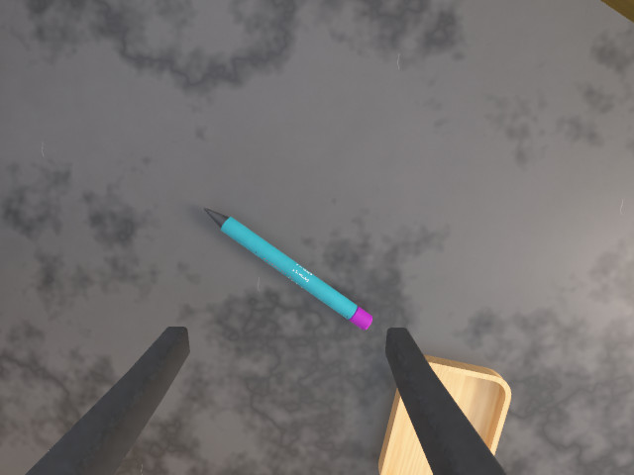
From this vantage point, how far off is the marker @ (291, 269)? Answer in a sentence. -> Looking through the camera, the marker @ (291, 269) is about 22.6 centimetres away.
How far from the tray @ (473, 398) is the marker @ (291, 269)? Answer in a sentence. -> The direct distance between the marker @ (291, 269) and the tray @ (473, 398) works out to 16.6 centimetres.
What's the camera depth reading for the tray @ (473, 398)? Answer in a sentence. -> The z-distance from the camera to the tray @ (473, 398) is 24.1 centimetres.
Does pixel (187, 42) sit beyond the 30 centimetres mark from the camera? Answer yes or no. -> no
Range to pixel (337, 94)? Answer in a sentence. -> The depth of pixel (337, 94) is 22.2 centimetres.
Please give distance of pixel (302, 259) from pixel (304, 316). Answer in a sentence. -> A string stretched from pixel (302, 259) to pixel (304, 316) would measure 4.3 centimetres.
